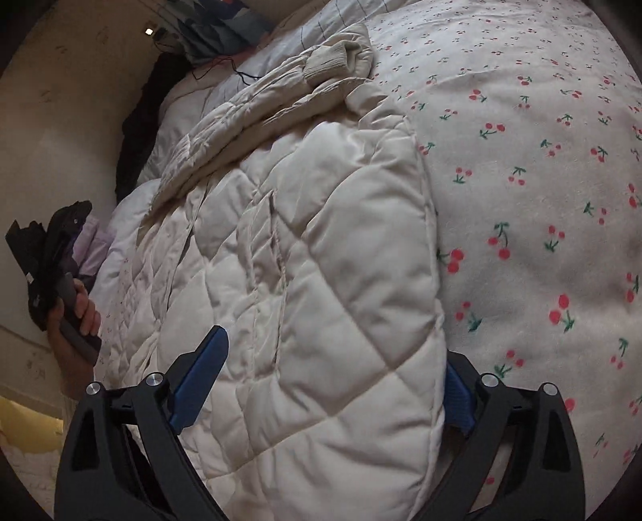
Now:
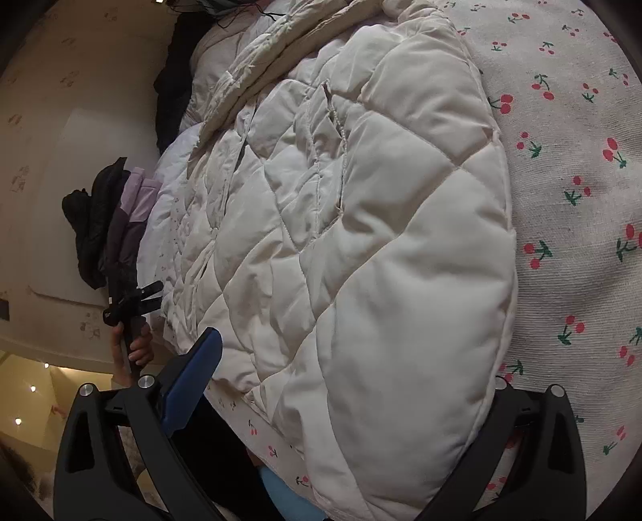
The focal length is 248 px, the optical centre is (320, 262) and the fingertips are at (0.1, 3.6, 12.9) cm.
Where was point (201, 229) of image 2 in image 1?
[145, 317]
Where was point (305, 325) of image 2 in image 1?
[245, 454]
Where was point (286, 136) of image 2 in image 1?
[229, 242]
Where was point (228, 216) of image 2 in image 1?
[169, 319]
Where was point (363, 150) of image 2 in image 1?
[302, 324]
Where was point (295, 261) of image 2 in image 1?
[232, 393]
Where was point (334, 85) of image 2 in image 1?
[279, 205]
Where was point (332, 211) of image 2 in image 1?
[267, 364]
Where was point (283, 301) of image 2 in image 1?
[222, 427]
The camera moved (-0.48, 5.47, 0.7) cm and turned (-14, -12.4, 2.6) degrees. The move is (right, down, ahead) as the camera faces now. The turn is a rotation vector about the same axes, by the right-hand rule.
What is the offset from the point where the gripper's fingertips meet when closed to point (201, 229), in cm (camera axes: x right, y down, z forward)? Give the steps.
Match in image 1: (145, 317)
Lens distortion: too large to triangulate
Depth by eye ~ 30.2 cm
Right of the camera ~ -15.9 cm
Down from the camera ~ -4.4 cm
Offset = (right, down, depth) - fingertips = (-15.9, -4.4, 30.2) - (0.1, 3.6, 12.9) = (-16.0, -8.0, 17.3) cm
Is that point where the fingertips would close? no
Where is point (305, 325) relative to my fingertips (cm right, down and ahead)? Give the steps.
Match in image 1: (245, 454)
Lens distortion: too large to triangulate
Depth by eye ~ 14.2 cm
Right of the camera = (x - centre x) * depth / focal length = (305 - 320) * 14.2 / 248 = -0.9 cm
Down from the camera = (y - centre y) * depth / focal length = (325 - 262) * 14.2 / 248 = 3.6 cm
Offset = (right, down, depth) - fingertips = (-0.9, 3.6, 14.2) - (0.1, 3.6, 12.9) = (-1.0, 0.0, 1.3) cm
Is that point where the fingertips would close? maybe
